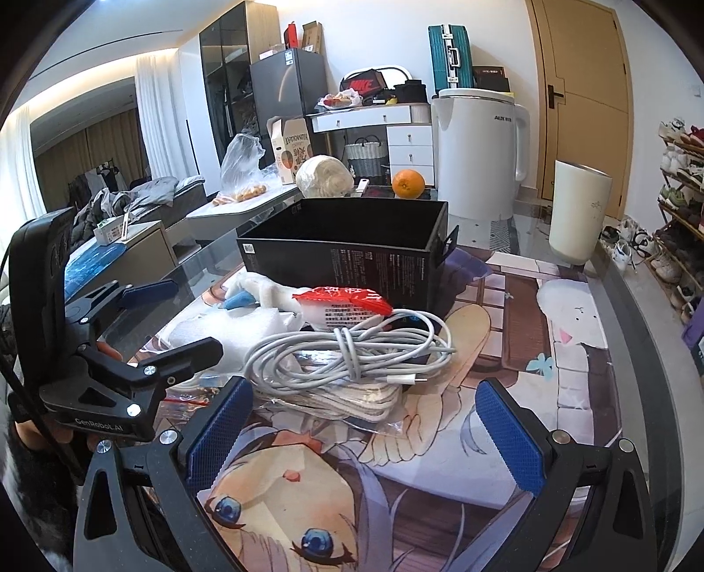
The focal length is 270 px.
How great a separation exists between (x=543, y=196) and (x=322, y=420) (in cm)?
253.8

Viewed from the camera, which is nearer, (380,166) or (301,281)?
(301,281)

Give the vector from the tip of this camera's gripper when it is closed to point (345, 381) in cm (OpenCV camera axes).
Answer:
(-1.3, 0.9, 2.8)

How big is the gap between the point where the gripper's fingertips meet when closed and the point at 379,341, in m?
0.032

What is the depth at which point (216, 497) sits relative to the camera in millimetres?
114

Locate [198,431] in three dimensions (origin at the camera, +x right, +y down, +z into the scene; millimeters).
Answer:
(-53, 40, 67)

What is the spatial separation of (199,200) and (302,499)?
209.2 cm

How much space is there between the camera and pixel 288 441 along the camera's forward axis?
0.488 ft

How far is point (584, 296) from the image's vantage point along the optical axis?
0.224 meters

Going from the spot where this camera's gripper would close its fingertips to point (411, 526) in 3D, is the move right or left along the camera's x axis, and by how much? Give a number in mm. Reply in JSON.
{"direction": "right", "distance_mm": 22}

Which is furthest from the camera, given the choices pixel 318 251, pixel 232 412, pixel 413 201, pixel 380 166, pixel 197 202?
pixel 380 166

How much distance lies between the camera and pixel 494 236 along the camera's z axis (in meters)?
0.353

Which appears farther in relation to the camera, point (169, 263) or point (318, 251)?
point (169, 263)

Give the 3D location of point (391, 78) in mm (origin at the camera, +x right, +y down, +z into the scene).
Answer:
(219, -1909, 1675)

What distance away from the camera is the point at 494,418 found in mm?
88

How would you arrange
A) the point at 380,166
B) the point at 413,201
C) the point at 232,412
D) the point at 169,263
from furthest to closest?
the point at 380,166, the point at 169,263, the point at 413,201, the point at 232,412

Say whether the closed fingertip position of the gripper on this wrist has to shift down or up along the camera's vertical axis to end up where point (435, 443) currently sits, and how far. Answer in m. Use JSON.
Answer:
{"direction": "down", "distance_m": 0.045}

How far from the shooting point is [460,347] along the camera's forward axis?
0.649 feet

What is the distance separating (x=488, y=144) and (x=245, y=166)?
1142 mm

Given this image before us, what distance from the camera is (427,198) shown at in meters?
0.506

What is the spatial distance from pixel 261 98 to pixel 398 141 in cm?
134.2

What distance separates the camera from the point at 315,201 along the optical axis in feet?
0.999

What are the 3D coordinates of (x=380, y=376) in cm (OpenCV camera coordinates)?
(0.8, 4.0, 14.8)

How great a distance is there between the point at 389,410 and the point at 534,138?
7.992ft

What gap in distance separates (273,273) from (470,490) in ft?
0.748

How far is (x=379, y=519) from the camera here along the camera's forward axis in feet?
0.353

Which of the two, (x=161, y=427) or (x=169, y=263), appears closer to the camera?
(x=161, y=427)
